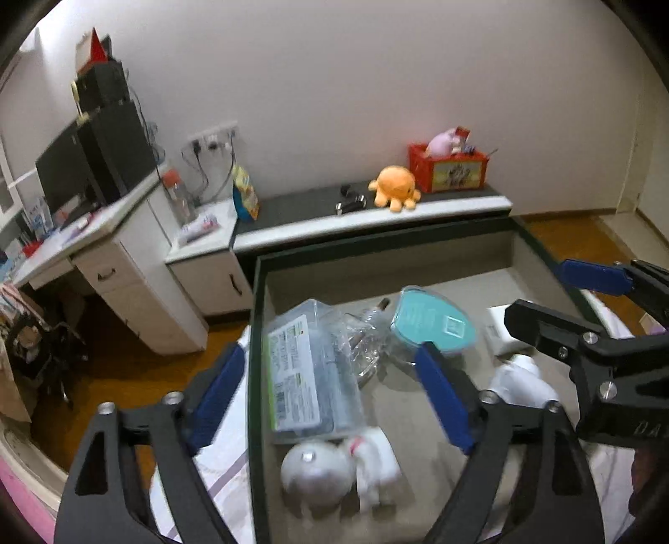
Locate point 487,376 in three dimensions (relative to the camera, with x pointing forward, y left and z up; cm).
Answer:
(16.8, -12.9, -8.2)

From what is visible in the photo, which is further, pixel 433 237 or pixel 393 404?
pixel 433 237

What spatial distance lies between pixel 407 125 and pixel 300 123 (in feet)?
1.578

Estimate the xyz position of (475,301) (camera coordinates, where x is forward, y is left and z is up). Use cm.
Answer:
(22.4, -14.5, -2.5)

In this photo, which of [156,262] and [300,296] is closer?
[300,296]

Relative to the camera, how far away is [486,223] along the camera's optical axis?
22.8cm

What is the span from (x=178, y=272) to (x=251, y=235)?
0.347 metres

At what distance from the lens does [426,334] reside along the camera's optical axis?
0.556 feet

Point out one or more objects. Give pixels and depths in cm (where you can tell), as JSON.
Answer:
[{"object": "crumpled clear bag", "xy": [364, 343]}, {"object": "printed label", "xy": [310, 377], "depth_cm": 14.5}, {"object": "dark-rimmed storage box", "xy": [253, 335], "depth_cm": 17.1}]

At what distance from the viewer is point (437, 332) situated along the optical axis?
0.170 metres

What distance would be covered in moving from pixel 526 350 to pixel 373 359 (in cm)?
14.3

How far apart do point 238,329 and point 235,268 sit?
35.3 cm

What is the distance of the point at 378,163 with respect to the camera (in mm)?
1114

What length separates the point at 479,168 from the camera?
3.062 feet

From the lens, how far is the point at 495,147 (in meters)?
1.063

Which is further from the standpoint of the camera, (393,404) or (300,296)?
(300,296)

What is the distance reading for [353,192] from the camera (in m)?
1.018

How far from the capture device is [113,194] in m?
0.682
